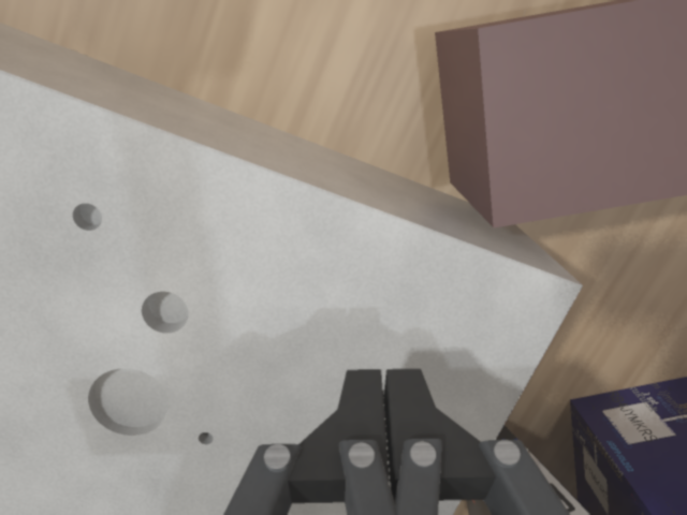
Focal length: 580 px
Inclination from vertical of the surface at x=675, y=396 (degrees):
0°
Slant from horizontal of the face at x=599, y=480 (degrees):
90°
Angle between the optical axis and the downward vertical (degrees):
20°
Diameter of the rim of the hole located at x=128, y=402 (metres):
0.02 m
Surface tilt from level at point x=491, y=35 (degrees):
0°
